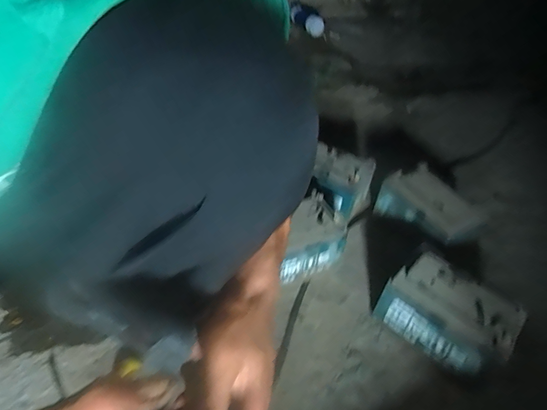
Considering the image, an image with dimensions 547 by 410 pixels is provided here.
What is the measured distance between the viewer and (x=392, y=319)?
1.577 ft

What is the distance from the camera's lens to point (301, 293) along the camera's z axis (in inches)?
21.19

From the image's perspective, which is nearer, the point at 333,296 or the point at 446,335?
the point at 446,335

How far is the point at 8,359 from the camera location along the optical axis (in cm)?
43.9

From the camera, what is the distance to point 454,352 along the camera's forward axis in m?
0.433

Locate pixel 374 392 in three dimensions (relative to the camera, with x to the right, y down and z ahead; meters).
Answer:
(0.129, 0.239, 0.451)

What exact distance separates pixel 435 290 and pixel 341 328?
138 mm

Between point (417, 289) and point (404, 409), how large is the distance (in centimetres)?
14.9

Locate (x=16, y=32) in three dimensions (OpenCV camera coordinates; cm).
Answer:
(-10.6, -7.1, 14.6)

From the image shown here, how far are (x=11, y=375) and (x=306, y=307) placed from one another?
380mm

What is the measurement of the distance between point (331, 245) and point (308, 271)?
0.175 feet

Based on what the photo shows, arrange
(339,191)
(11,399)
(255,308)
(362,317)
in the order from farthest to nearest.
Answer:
(339,191)
(362,317)
(11,399)
(255,308)

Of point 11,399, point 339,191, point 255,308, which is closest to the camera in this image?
point 255,308

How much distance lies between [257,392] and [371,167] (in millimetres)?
474

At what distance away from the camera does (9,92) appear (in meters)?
0.156

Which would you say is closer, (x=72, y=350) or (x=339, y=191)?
(x=72, y=350)

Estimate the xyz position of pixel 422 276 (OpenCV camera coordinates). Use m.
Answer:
(0.195, 0.094, 0.463)

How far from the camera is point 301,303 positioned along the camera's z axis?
523mm

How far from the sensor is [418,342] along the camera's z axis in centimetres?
46.3

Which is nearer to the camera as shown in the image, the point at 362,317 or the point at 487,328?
the point at 487,328

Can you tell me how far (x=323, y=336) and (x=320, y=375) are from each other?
0.171ft

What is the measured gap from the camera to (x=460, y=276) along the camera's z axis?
0.471 meters

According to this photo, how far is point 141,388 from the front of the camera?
6.43 inches
